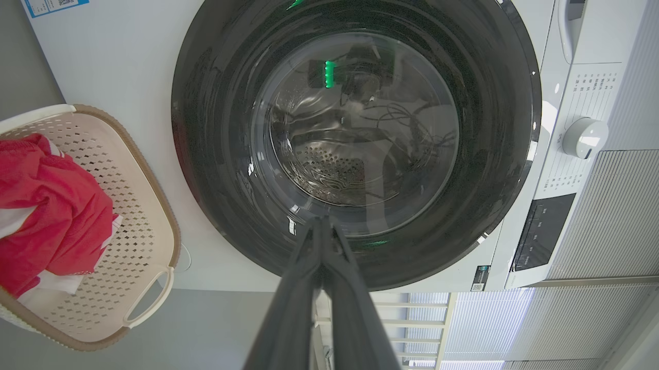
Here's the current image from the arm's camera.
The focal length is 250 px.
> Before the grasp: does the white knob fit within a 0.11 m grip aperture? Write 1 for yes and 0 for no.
1
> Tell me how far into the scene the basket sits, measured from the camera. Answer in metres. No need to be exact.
0.32
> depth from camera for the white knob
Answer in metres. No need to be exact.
0.29
